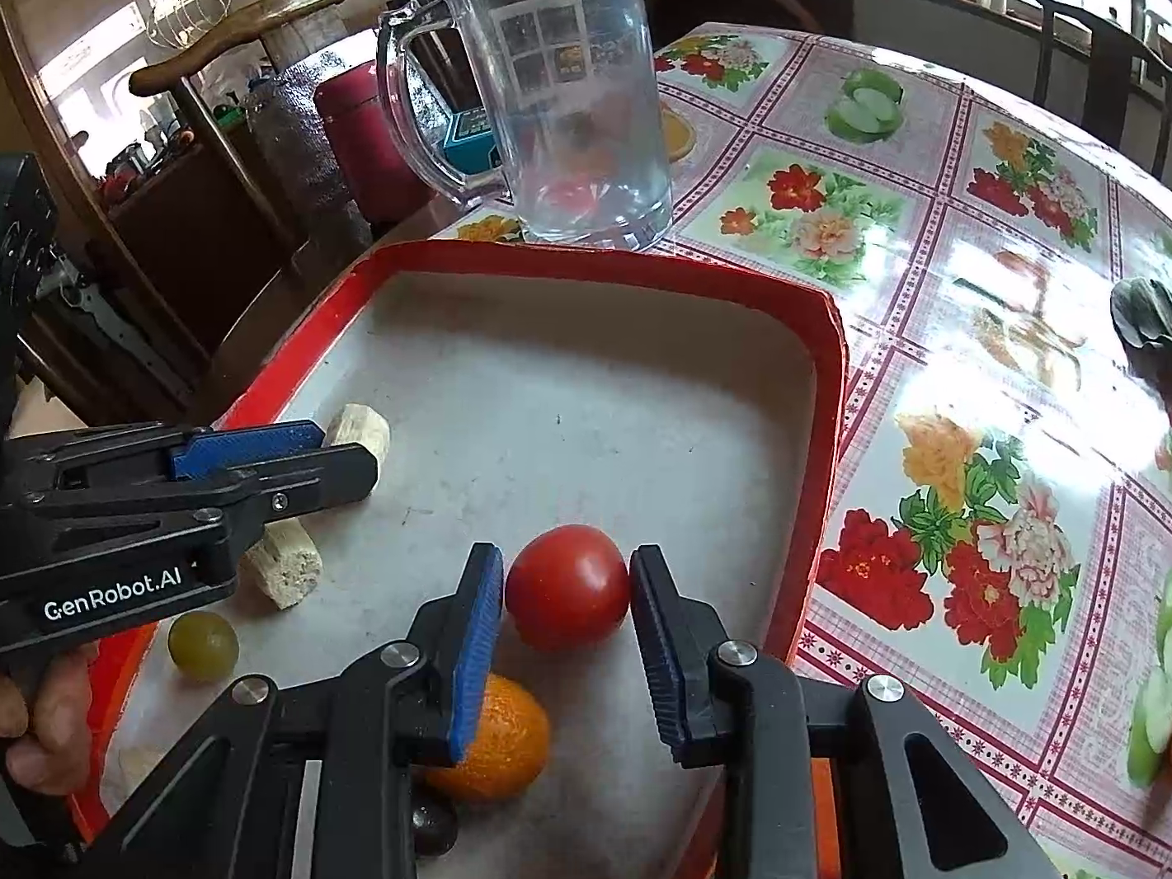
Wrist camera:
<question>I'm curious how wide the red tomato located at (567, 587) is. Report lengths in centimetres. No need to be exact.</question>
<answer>3 cm</answer>
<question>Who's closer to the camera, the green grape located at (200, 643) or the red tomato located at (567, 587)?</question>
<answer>the red tomato</answer>
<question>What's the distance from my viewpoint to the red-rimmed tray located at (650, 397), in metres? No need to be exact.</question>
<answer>0.17 m</answer>
